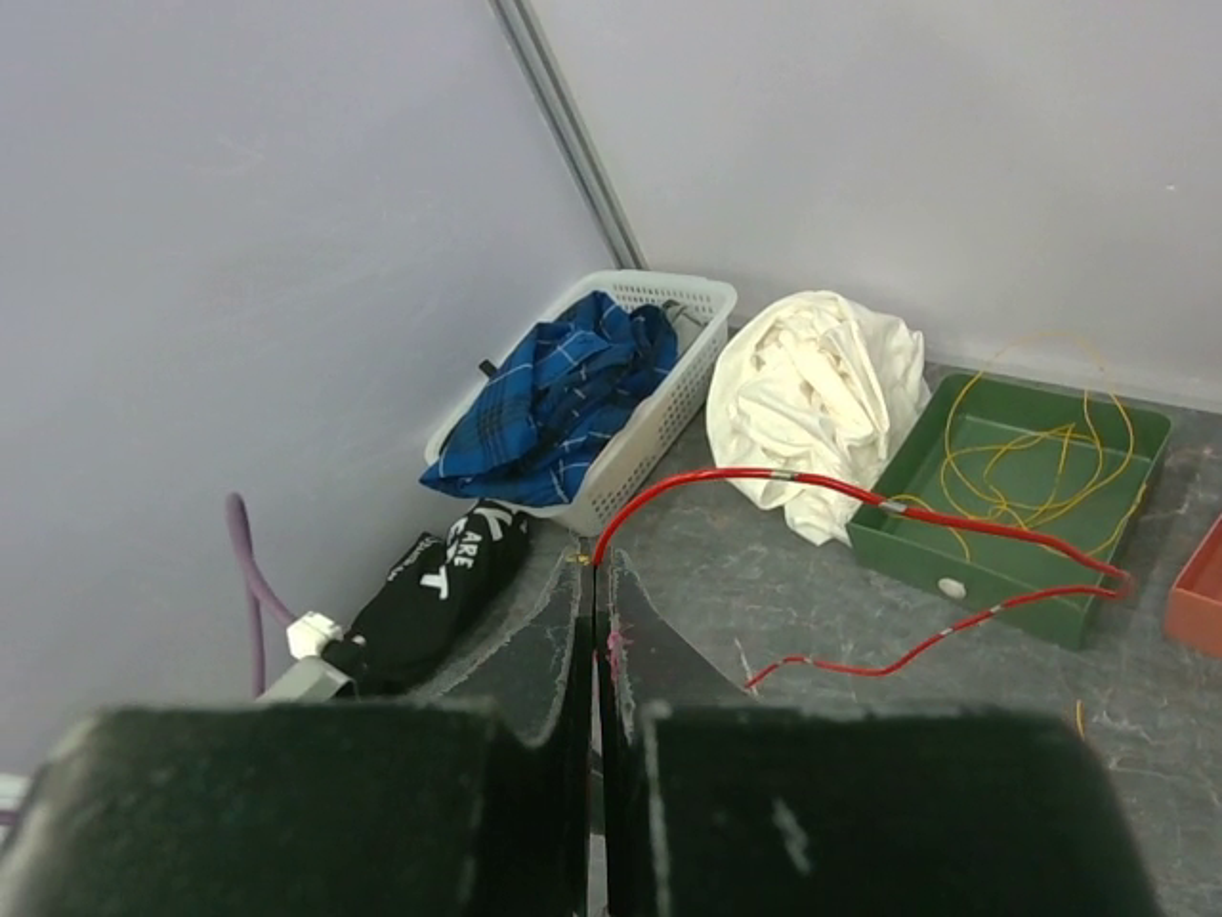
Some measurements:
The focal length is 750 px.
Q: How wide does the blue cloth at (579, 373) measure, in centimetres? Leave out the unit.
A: 13.0
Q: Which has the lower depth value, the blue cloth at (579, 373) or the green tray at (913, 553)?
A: green tray
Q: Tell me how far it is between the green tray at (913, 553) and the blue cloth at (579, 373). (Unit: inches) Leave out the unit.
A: 13.5
